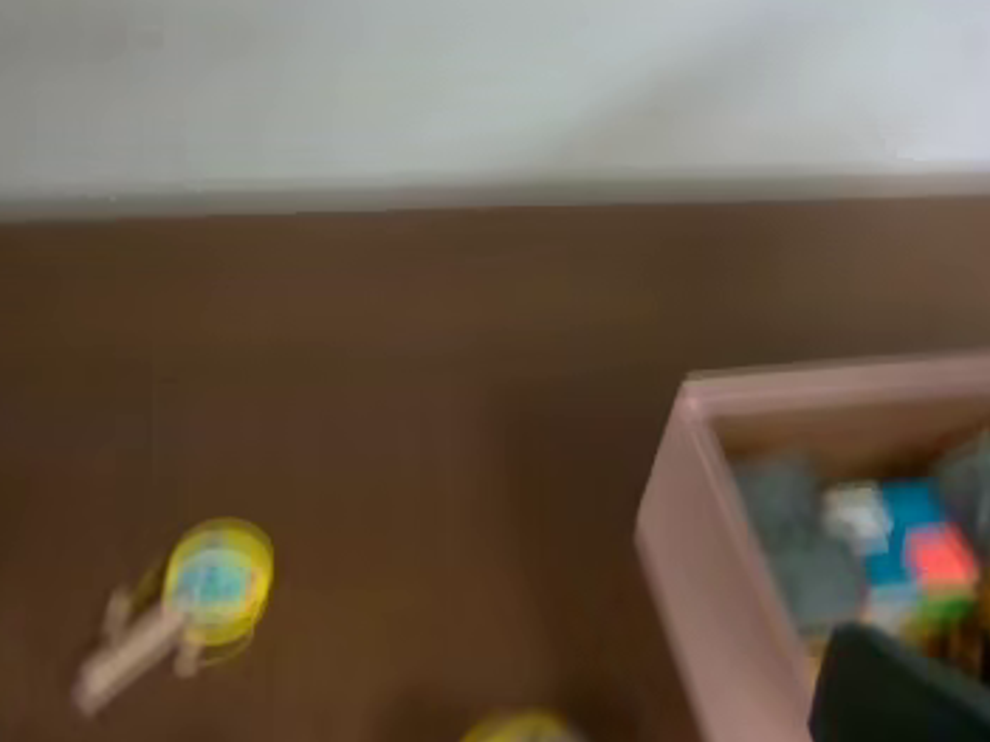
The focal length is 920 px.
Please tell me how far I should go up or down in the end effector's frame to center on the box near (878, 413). 0.133 m down.
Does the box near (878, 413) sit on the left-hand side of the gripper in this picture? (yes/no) No.
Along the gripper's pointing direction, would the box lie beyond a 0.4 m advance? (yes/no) No.
